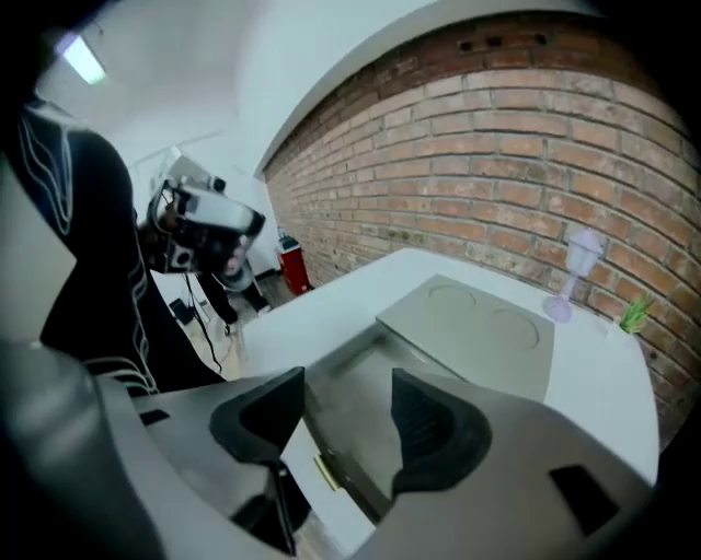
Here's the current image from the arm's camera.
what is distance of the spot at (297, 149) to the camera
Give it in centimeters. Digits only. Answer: 90.9
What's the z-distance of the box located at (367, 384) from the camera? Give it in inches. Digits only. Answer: 7.3
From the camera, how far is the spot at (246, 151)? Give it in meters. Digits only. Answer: 1.467
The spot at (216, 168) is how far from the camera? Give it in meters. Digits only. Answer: 1.405
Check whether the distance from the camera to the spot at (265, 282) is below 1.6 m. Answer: no
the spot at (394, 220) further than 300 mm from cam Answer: yes
